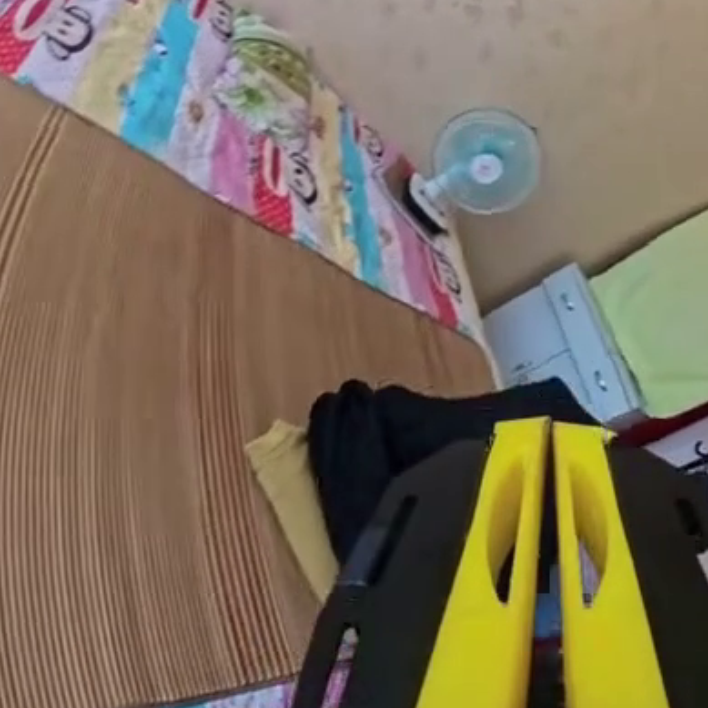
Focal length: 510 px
How much distance separates the camera from the surface at x=619, y=306?
1: 2.51 metres
2: 1.78 metres
3: 1.27 metres

1

Do you think the surface at x=131, y=197 or the surface at x=101, y=370 is closer to the camera?
1: the surface at x=101, y=370
2: the surface at x=131, y=197

1

Find out if the surface at x=688, y=26 is farther than 3 metres from the camera
1: Yes
2: No

2

Distance from camera: which is greater, the surface at x=568, y=330 or the surface at x=410, y=2?
1: the surface at x=410, y=2
2: the surface at x=568, y=330

2

